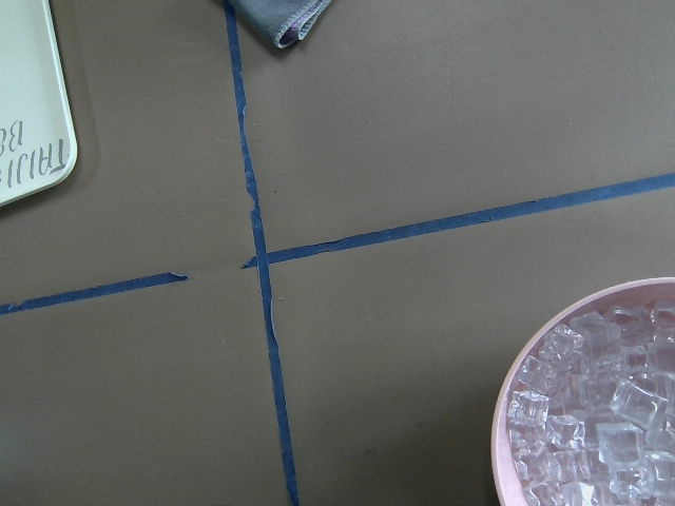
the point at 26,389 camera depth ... 18.8 inches
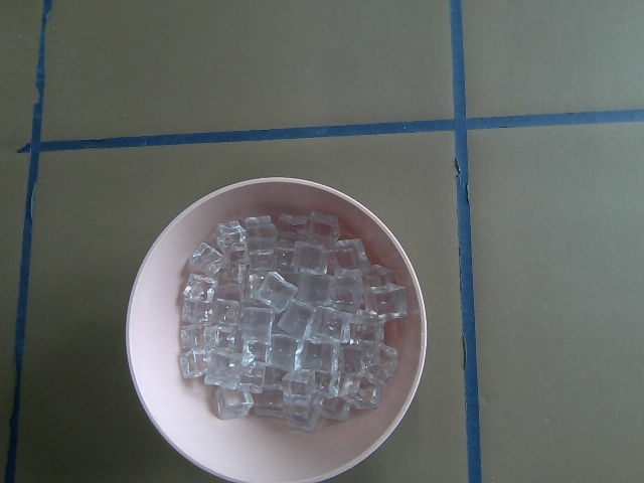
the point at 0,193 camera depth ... 18.0 inches
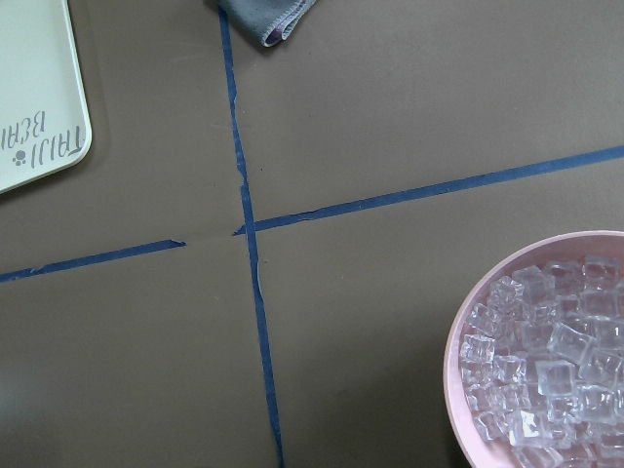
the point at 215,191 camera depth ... 18.8 inches
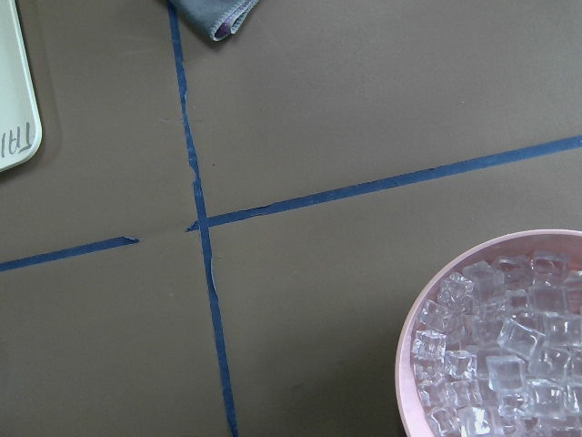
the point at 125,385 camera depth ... 17.2 inches
